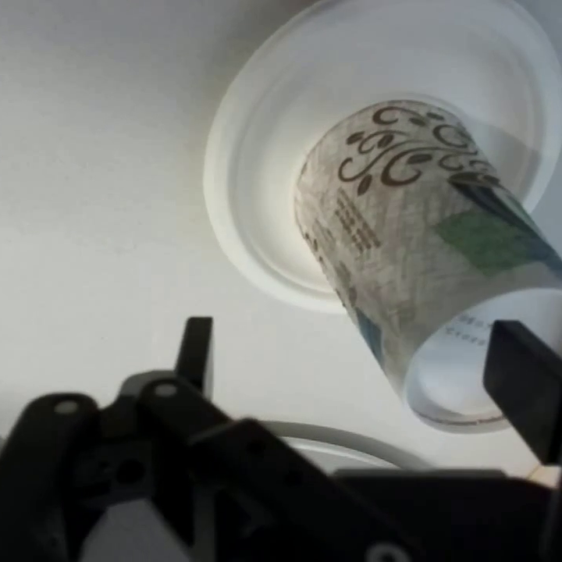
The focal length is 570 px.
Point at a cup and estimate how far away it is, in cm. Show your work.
Location: (442, 264)
Opposite edges: (354, 321), (520, 206)
Apparent size = √((520 − 354)² + (321 − 206)²) = 202 px
Physical size ≈ 6.1 cm
Distance = focal length × physical size ÷ apparent size = 570 × 6.1 ÷ 202 = 17.2 cm
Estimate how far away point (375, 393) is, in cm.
35.0
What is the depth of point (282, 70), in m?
0.216
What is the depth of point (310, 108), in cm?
22.7
